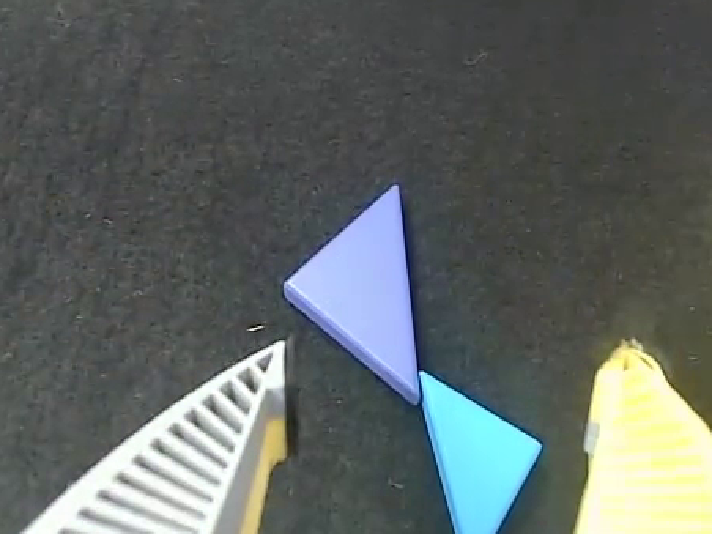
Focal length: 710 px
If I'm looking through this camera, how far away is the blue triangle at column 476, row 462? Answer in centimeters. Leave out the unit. 17.6
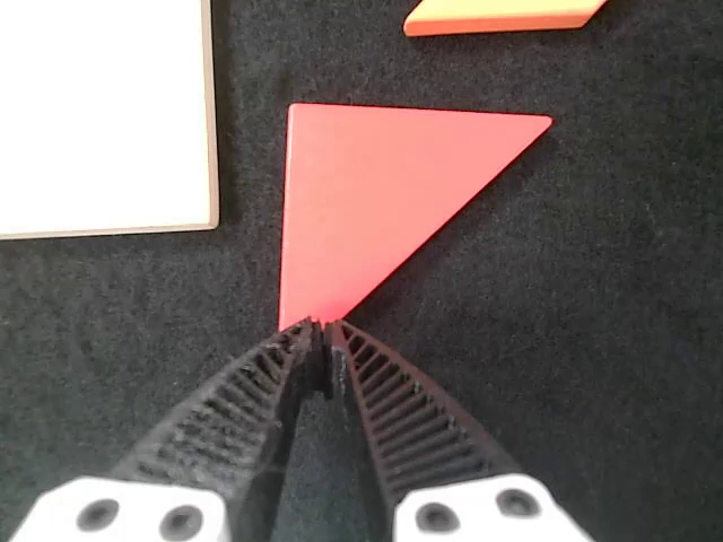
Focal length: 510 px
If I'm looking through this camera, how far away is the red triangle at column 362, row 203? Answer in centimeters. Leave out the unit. 14.1
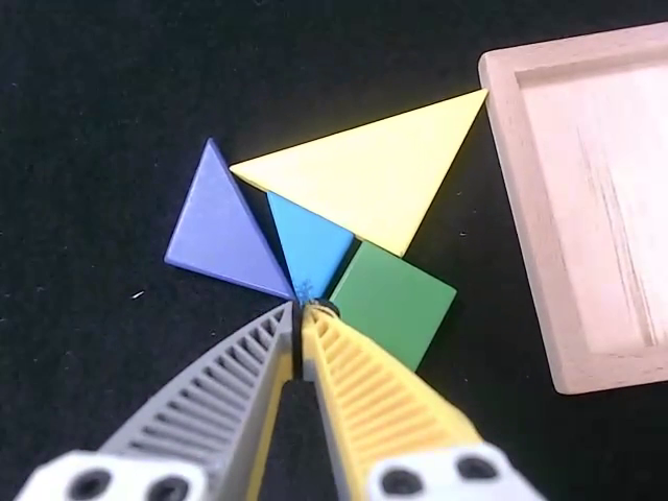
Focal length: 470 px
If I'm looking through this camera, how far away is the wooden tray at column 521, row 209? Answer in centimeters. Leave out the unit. 16.2
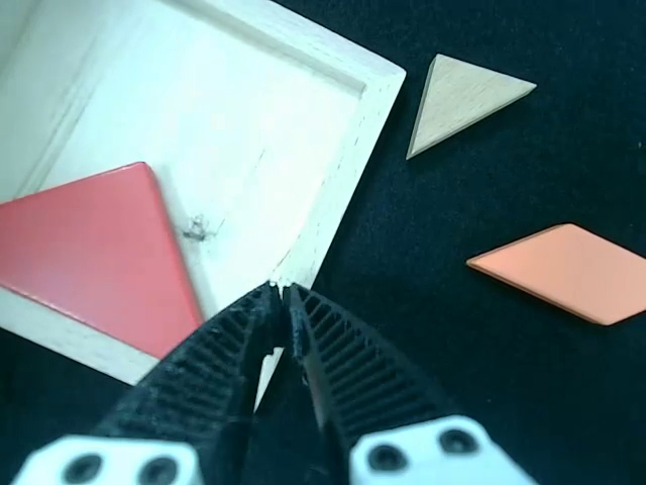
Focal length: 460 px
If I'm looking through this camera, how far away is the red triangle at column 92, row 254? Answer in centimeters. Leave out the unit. 14.4
